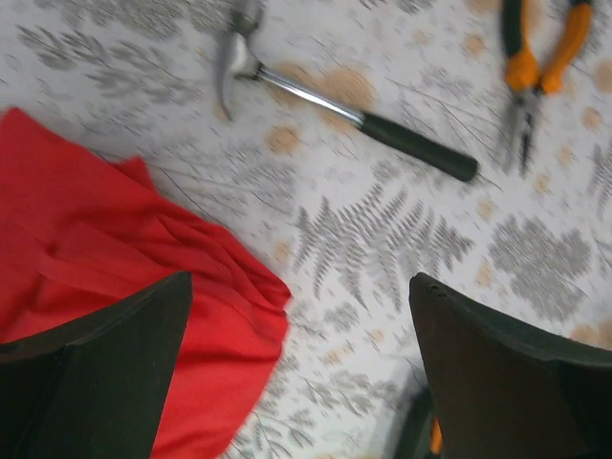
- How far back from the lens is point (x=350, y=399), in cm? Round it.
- about 31 centimeters
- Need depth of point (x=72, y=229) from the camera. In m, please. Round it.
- about 0.21 meters
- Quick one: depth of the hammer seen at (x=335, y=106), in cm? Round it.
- about 26 centimeters
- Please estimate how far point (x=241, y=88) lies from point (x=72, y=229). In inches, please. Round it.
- about 5 inches
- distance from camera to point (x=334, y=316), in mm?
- about 292 millimeters
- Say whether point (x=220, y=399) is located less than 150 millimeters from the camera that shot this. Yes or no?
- no
